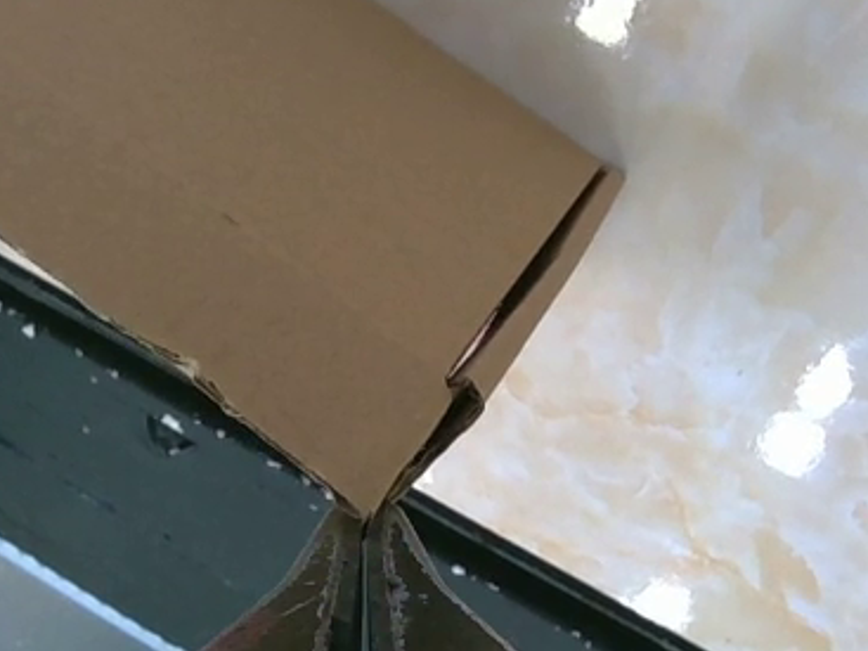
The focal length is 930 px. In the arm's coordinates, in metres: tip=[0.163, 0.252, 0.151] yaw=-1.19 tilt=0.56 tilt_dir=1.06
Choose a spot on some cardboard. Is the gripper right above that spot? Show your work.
Cardboard: pixel (240, 159)
Spot straight below the gripper: (554, 267)
Gap right in the picture ≈ -0.043 m
Gap up in the picture ≈ 0.045 m
Picture right, in the arm's axes = (cos(yaw), sin(yaw)) = (cos(-1.19), sin(-1.19)) = (0.372, -0.928)
Picture up, in the arm's axes = (-sin(yaw), cos(yaw)) = (0.928, 0.372)
Move = gap right · picture right + gap up · picture up = -0.043 · (0.372, -0.928) + 0.045 · (0.928, 0.372) = (0.026, 0.057) m
Target = tip + move = (0.163, 0.252) + (0.026, 0.057) = (0.189, 0.309) m
Distance to move = √(0.026² + 0.057²) = 0.063 m
Lined up (within 0.02 m)? 0.063 ≥ 0.02, so no
